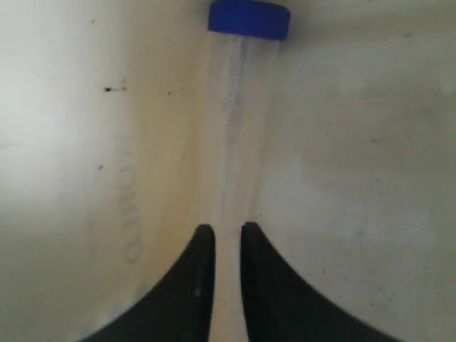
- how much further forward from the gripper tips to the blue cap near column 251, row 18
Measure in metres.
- about 0.05 m
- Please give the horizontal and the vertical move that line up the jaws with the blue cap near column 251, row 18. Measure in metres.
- right: 0.01 m and up: 0.07 m
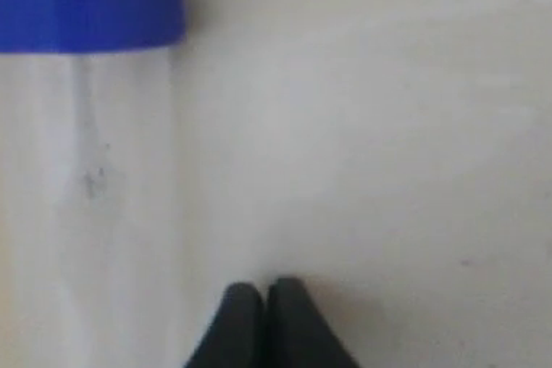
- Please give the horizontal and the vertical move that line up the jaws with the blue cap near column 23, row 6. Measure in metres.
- left: 0.03 m and up: 0.06 m
